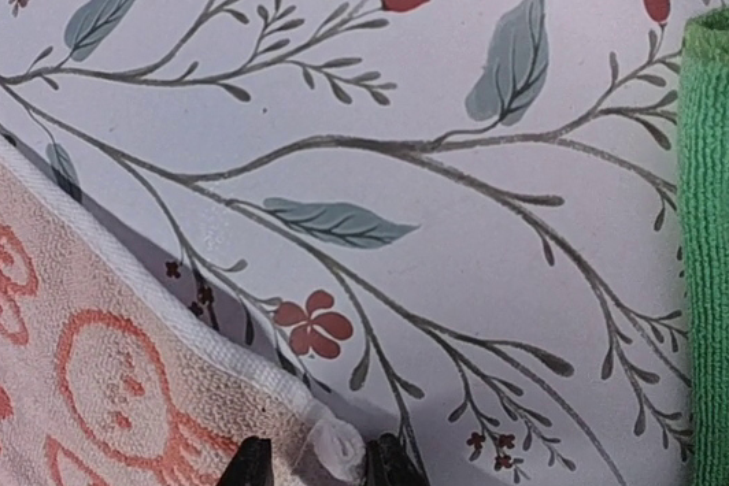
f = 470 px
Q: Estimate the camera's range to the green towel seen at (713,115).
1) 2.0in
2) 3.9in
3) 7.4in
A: 1
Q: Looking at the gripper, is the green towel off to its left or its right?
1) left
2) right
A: 2
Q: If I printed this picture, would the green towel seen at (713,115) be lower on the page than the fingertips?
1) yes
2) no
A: 2
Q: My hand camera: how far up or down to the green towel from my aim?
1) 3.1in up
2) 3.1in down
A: 1
